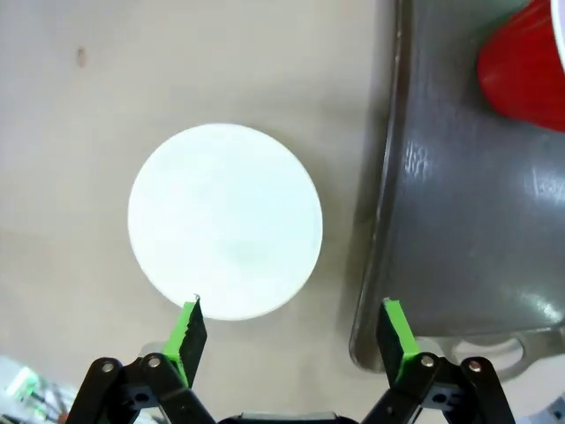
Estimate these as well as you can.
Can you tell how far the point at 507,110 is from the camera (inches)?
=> 6.8 inches
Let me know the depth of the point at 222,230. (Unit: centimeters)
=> 18.1 centimeters
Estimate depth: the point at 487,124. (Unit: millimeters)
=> 192 millimeters
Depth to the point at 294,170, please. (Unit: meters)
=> 0.164 meters
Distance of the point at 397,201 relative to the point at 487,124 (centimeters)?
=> 9.0 centimeters
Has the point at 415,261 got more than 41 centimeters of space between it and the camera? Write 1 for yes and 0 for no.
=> 0
